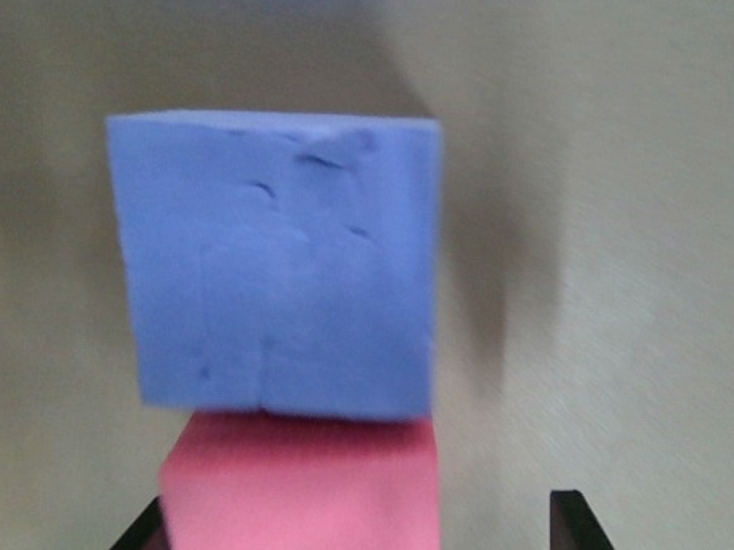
Can you estimate how far the surface at column 149, row 542 is from the purple cube at column 281, row 268, in mm? Just the number.
65
Can you estimate how far the surface at column 265, row 103 is from the surface at column 137, row 292, in mm? Just the number.
73
Can you estimate how far the surface at column 65, row 473 is from the surface at column 251, row 265, in mm? Just the number.
141
Can you estimate how far the surface at column 159, row 81 is from the surface at column 393, row 393, in mm? Just the number.
110
the depth at the purple cube at column 281, row 268, in mm? Just the number.
117
